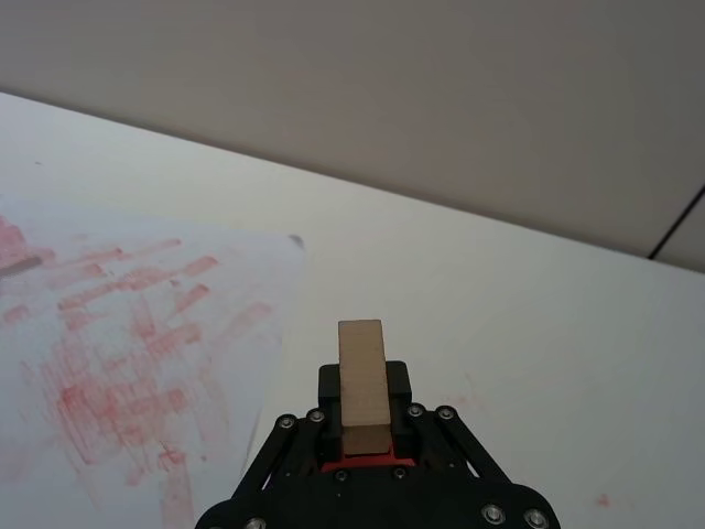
1. Which is nearer in depth, the surface at <478, 54> or the stamp seen at <361, 380>?
Options: the surface at <478, 54> | the stamp seen at <361, 380>
the stamp seen at <361, 380>
2. Using depth, how far is the stamp seen at <361, 380> from the surface at <290, 269>?
Options: 16.1 cm | 3.9 cm | 1.9 cm | 8.0 cm
16.1 cm
3. I want to know how far the surface at <672, 405> is from the surface at <368, 259>.
Options: 21.2 cm | 29.8 cm | 41.9 cm
21.2 cm
4. Is the surface at <368, 259> more than 79 cm from where the picture was taken?
Options: No | Yes
No
5. need distance the surface at <435, 370> to the surface at <391, 139>
Options: 20.0 cm | 6.5 cm | 11.4 cm
20.0 cm
6. Estimate the camera's range to the surface at <435, 370>.
Options: 64.6 cm | 26.2 cm | 101.4 cm | 41.1 cm
26.2 cm
